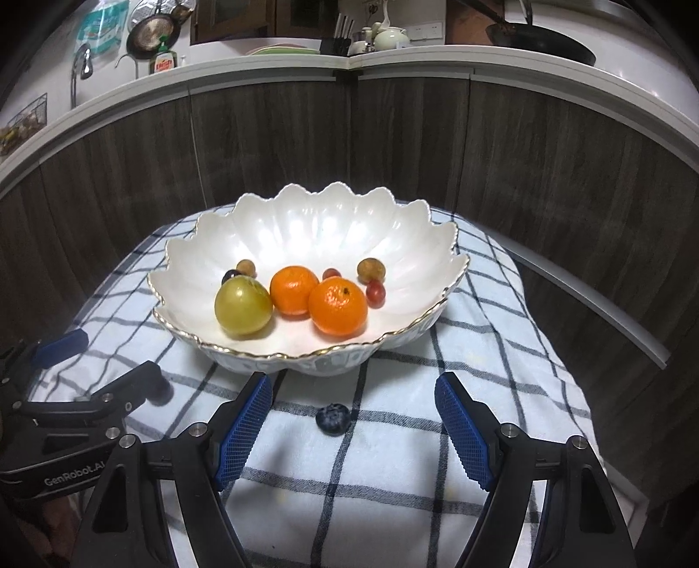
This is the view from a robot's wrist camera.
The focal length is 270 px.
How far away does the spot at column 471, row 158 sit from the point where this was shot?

About 45.3 cm.

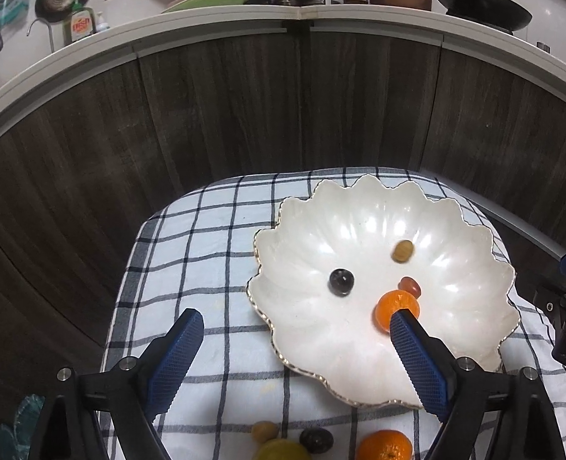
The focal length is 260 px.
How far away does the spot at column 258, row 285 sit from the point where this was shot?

About 22.2 cm.

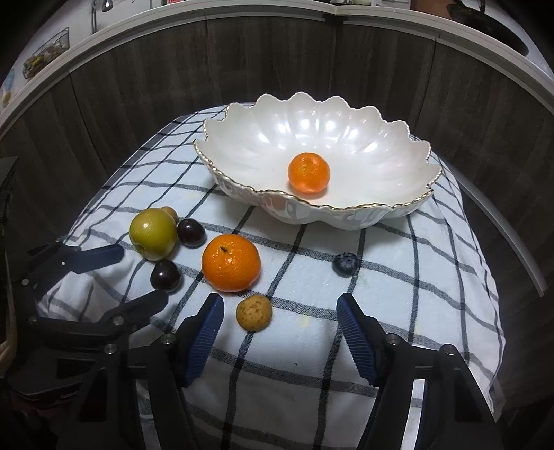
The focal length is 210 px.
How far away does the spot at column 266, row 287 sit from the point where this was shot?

About 17.0 cm.

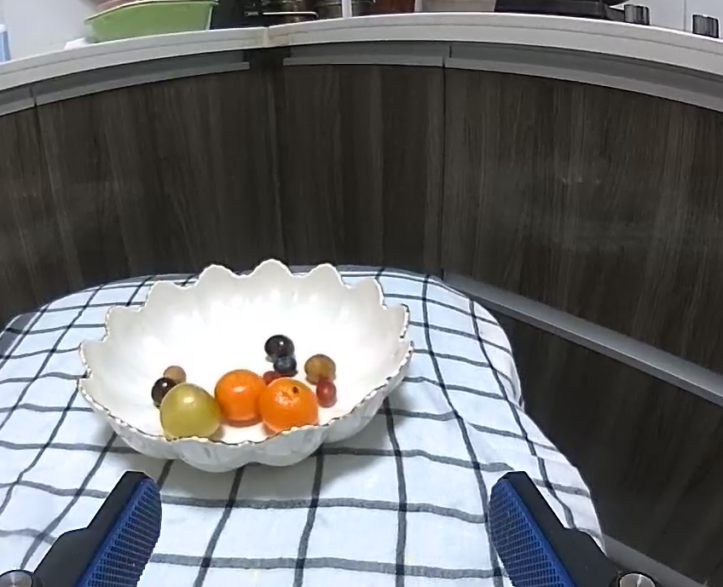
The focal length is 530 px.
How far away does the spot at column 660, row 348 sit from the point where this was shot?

About 59.3 cm.

